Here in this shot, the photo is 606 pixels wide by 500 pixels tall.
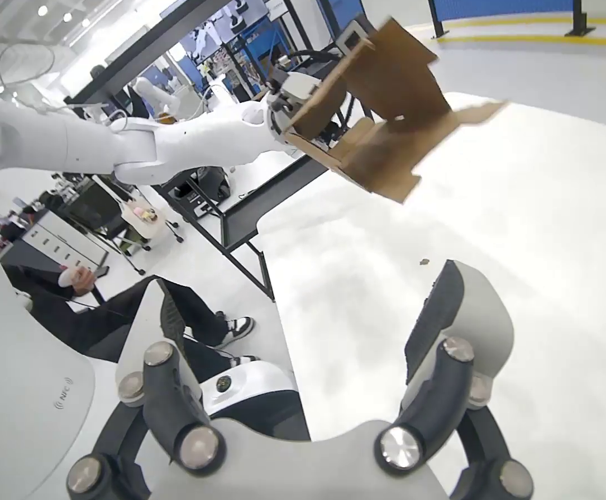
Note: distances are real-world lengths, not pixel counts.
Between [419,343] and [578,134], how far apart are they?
1.764 ft

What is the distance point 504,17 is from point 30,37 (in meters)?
6.05

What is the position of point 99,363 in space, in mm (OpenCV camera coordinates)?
(-280, 158, 363)

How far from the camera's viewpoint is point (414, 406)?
0.210 ft

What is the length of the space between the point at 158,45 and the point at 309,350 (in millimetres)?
958

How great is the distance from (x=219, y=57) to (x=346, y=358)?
417.4cm

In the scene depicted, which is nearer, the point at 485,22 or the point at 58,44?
the point at 485,22

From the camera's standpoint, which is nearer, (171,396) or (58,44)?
(171,396)

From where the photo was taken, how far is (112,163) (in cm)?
45.3

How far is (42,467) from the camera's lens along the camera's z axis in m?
0.26

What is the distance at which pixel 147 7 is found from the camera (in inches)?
155.36

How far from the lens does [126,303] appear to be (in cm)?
87.4

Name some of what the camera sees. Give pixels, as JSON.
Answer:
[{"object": "carton", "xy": [387, 119]}]

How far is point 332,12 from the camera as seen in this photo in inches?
32.93

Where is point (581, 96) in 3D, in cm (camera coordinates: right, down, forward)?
(148.1, -81.6, 127.0)

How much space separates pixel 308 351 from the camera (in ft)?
1.27

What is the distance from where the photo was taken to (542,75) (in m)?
1.53
